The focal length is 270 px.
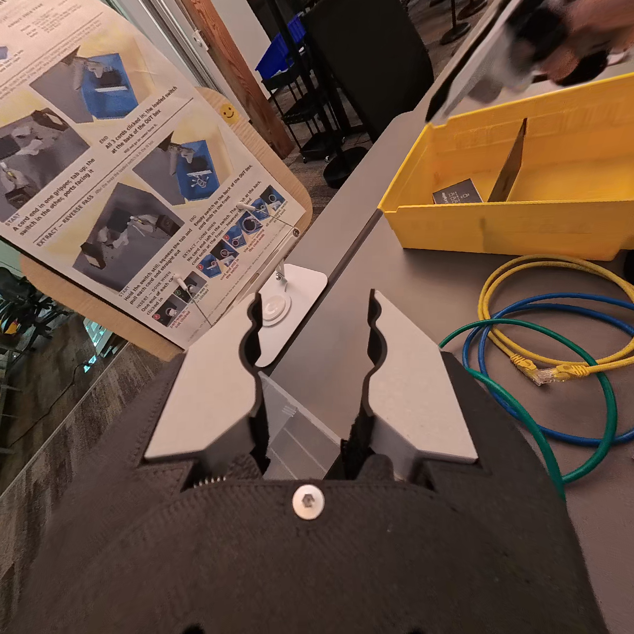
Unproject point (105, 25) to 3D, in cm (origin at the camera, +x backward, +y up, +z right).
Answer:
(-31.2, 34.2, -24.8)

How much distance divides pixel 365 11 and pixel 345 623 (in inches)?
49.64

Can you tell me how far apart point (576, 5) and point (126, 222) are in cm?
47.9

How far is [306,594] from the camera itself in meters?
0.040

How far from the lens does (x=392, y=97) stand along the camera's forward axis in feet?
2.938

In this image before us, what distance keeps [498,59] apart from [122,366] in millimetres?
2841

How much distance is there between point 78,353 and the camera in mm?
2957

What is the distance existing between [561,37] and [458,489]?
1.192 feet

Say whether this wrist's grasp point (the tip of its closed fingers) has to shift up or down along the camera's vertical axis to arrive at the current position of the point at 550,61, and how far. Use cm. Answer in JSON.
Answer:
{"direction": "up", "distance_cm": 22.3}

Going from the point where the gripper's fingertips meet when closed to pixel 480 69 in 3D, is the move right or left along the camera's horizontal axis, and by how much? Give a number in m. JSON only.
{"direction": "right", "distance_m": 0.145}

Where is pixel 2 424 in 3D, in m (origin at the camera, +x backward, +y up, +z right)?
(-2.914, -1.181, -3.445)

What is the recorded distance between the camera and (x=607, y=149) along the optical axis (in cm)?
37.7

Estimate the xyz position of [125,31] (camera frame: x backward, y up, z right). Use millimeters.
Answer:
(-317, 340, -228)

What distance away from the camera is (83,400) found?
234.2cm

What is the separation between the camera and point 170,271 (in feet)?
1.170

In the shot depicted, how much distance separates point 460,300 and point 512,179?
233mm

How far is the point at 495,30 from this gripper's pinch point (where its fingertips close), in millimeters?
283

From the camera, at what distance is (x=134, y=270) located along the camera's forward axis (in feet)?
1.107

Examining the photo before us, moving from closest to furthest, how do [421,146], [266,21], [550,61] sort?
[550,61], [421,146], [266,21]

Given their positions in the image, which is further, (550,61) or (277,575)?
(550,61)

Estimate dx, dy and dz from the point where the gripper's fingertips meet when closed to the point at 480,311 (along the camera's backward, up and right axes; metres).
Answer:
(-0.199, -0.008, 0.217)

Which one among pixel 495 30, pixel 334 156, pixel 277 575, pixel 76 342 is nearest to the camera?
pixel 277 575

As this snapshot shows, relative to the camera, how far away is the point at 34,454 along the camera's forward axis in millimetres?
2263

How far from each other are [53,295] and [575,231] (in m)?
0.599

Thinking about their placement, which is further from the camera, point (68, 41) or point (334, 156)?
point (334, 156)

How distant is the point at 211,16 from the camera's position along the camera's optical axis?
208.9 centimetres
